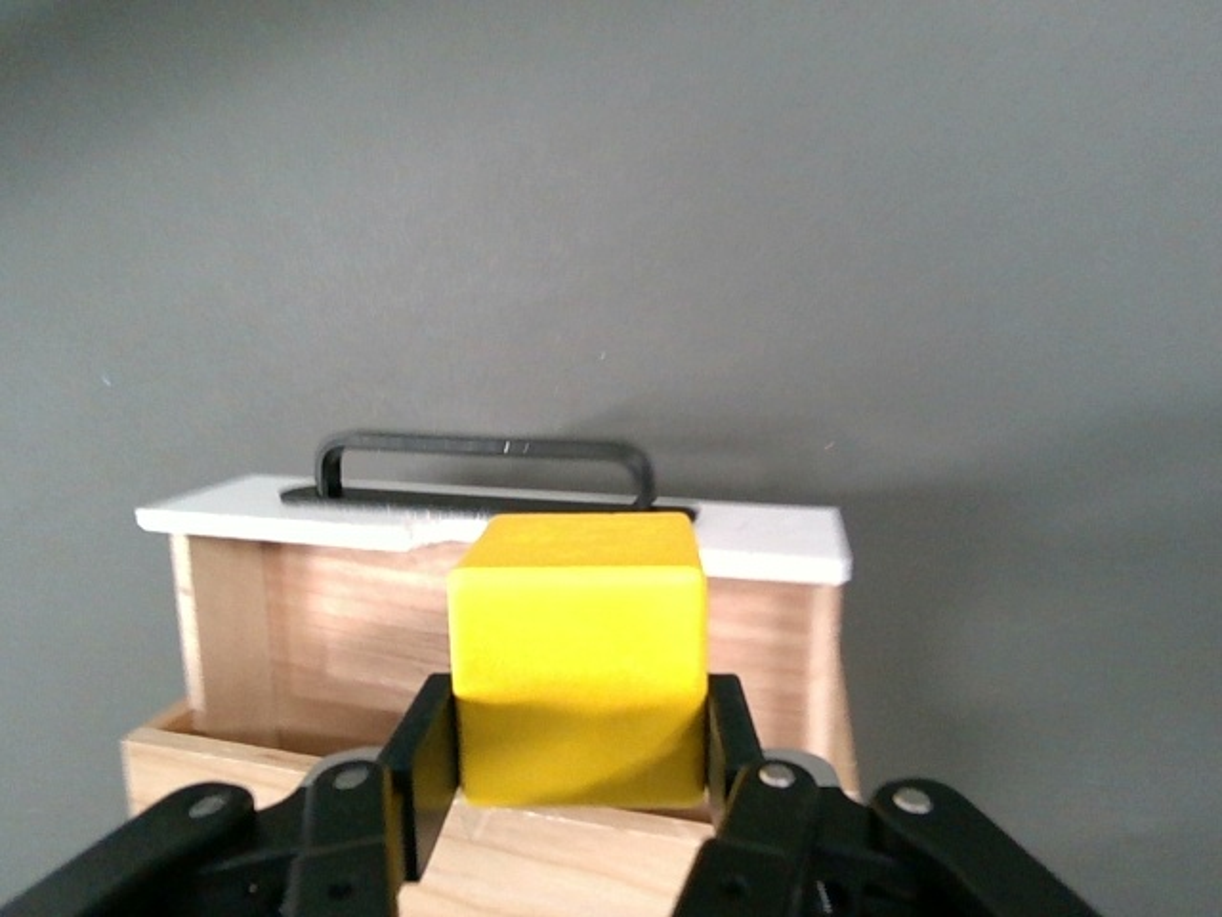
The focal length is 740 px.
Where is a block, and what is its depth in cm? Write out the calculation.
Position in the image: (579, 610)
Edge pixels: (451, 660), (705, 660)
Size in pixels = 705 − 451 = 254 px
Real size ≈ 4.7 cm
Depth = focal length × real size / size in pixels = 740 × 4.7 / 254 = 13.7 cm
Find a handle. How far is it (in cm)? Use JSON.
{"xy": [371, 440], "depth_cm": 35.6}
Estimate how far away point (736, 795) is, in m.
0.112
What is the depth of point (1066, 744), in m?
0.462
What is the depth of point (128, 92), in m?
0.494
